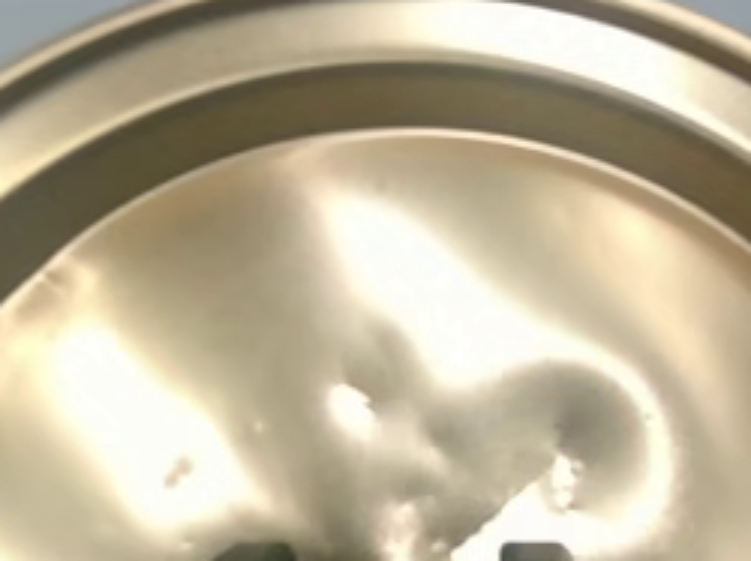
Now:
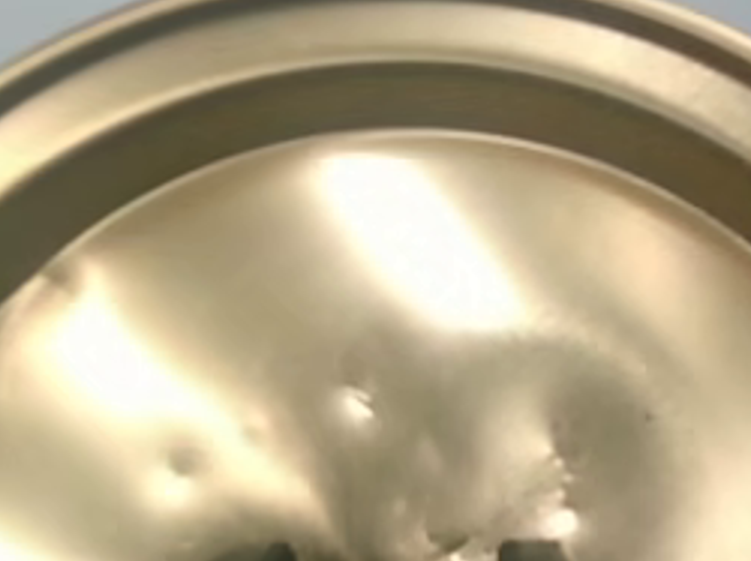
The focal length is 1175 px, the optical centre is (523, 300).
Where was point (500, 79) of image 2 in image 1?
moved
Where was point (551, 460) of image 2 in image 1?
moved
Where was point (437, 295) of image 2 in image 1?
moved
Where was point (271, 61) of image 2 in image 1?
moved
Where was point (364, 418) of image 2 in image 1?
moved
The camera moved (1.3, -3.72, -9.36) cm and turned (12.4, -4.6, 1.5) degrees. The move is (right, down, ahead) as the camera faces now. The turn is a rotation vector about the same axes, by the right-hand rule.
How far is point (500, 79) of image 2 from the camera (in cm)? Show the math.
Match in image 1: it moved, so can't triangulate
Estimated depth ≈ 13.6 cm
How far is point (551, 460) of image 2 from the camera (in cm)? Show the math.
Match in image 1: it moved, so can't triangulate
Estimated depth ≈ 13.9 cm
